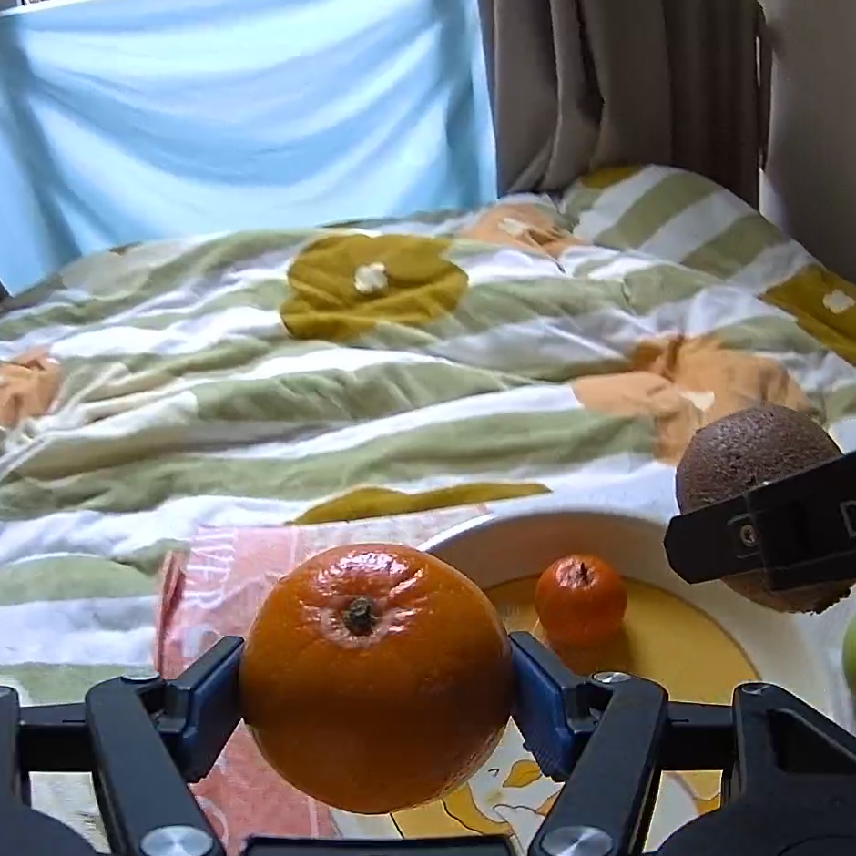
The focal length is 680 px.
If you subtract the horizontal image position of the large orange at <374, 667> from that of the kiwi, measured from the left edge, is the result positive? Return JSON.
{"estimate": "yes"}
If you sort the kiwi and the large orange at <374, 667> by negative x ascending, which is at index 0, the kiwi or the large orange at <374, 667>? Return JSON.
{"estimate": "the kiwi"}
